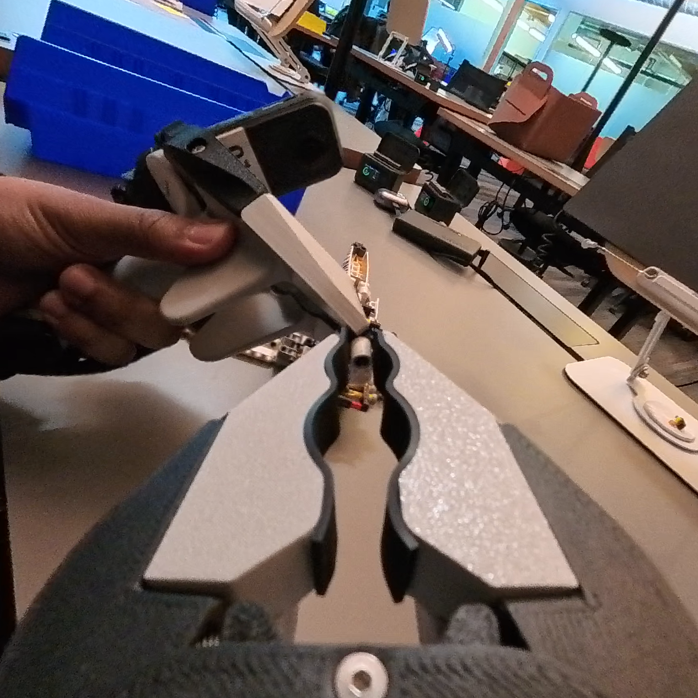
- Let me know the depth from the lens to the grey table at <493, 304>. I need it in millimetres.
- 608 mm
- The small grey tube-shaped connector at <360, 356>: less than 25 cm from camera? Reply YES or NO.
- YES
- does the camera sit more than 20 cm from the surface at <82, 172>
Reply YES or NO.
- YES
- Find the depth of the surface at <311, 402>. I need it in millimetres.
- 99 mm
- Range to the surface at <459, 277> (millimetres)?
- 639 mm
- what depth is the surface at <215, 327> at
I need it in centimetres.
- 19.3 cm
